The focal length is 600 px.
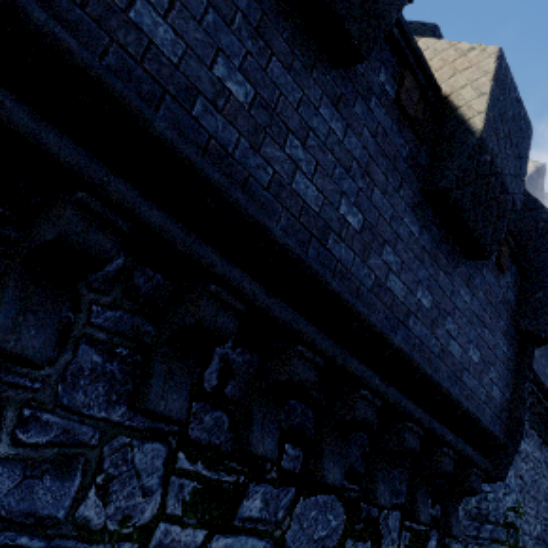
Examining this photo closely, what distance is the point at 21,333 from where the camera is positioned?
10.1ft

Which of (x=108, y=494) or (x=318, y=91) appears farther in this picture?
(x=318, y=91)

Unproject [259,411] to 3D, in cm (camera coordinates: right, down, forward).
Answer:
(-8, 101, 446)

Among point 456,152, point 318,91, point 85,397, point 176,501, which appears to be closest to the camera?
point 85,397

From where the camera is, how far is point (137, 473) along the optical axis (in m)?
3.77

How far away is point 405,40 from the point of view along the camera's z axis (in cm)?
564

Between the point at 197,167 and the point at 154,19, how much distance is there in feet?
2.57

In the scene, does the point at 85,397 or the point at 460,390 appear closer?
the point at 85,397

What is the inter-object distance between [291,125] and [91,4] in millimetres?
1557

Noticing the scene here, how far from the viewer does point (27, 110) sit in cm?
287

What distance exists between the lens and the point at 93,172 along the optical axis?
3099 mm

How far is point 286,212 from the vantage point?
415 cm

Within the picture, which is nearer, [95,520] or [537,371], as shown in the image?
[95,520]

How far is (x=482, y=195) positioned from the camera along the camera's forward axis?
19.6ft

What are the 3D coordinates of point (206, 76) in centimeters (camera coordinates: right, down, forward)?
(-37, -114, 360)

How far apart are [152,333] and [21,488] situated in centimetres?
111

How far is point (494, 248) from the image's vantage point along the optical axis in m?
6.45

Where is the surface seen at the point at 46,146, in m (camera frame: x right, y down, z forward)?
(-1.02, -0.58, 2.93)

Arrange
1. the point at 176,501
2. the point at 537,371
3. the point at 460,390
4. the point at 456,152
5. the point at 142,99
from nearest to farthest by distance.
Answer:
the point at 142,99 < the point at 176,501 < the point at 456,152 < the point at 460,390 < the point at 537,371

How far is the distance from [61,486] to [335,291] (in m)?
2.20

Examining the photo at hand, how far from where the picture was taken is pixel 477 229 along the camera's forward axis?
20.1ft

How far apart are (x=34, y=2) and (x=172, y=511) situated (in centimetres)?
298

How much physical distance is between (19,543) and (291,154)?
280 cm
